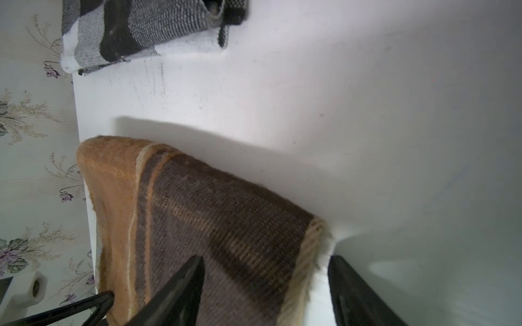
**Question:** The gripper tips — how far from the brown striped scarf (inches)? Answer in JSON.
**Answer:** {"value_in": 2.6}

